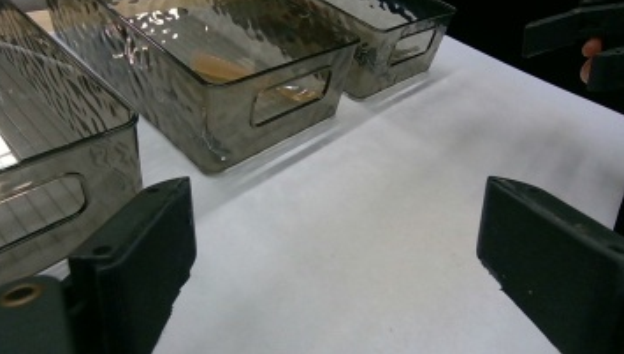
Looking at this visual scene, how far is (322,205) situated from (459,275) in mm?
104

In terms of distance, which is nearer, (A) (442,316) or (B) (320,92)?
(A) (442,316)

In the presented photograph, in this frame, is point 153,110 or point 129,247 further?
point 153,110

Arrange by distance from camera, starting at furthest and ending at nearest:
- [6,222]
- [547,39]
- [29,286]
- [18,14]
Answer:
[547,39] > [18,14] > [6,222] > [29,286]

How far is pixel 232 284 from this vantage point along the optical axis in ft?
0.723

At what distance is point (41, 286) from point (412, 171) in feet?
0.972

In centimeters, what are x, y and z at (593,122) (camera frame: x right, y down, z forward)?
(34.5, -6.7, 46.8)

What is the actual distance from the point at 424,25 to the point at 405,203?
0.664ft

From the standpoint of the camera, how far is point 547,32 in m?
0.293

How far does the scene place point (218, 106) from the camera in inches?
9.29

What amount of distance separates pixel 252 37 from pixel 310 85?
107 millimetres

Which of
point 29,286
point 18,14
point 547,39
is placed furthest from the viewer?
point 547,39

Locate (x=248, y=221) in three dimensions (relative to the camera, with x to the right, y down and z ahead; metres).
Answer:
(-0.043, 0.029, 0.255)

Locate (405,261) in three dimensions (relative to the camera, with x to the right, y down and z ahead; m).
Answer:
(0.062, 0.056, 0.257)

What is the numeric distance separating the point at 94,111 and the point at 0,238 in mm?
86

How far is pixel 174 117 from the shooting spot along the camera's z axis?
268 mm

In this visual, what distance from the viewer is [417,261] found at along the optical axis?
259 mm

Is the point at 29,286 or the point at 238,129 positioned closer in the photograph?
the point at 29,286

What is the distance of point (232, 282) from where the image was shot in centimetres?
22.1

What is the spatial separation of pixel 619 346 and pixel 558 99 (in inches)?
20.78

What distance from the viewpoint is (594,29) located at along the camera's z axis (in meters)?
0.287

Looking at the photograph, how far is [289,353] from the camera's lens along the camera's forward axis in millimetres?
199

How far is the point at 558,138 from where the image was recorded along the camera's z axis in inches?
16.60
